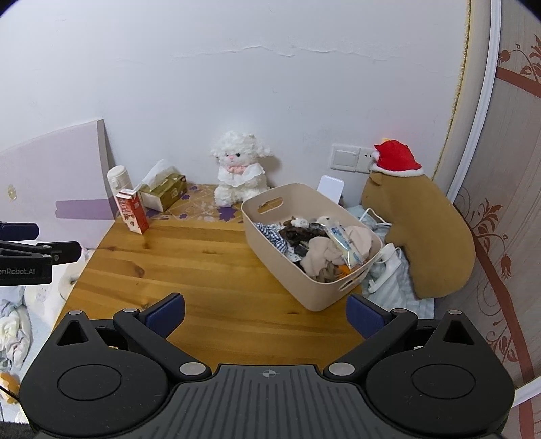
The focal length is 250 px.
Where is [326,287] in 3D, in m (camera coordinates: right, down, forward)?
(0.098, 0.089, 0.419)

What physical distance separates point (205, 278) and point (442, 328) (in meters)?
0.537

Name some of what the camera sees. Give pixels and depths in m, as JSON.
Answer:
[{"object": "white lamb plush", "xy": [238, 168], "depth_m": 0.686}, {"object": "wooden table", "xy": [189, 263], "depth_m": 0.590}, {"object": "plastic packet", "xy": [345, 244], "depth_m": 0.477}, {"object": "brown capybara plush", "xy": [423, 223], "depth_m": 0.553}, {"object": "beige bin", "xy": [266, 250], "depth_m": 0.510}]

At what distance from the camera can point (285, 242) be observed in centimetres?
52.2

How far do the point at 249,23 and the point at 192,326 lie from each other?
0.752 m

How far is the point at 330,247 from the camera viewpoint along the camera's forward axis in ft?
1.644

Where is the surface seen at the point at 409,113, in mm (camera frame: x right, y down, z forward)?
(425, -369, 607)

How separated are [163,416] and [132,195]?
2.184 feet

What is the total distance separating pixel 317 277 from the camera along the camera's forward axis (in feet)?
1.634

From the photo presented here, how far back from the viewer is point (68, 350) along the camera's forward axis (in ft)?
0.166

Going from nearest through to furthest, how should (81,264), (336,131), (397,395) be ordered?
(397,395)
(336,131)
(81,264)

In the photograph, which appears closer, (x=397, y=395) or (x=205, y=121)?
(x=397, y=395)

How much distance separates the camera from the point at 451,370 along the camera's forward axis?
0.151ft

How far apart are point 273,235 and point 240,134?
31.5 centimetres

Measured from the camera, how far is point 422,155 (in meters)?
0.692

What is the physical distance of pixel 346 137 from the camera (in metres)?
0.696

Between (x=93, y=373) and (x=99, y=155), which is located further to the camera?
(x=99, y=155)

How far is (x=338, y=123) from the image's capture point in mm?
668
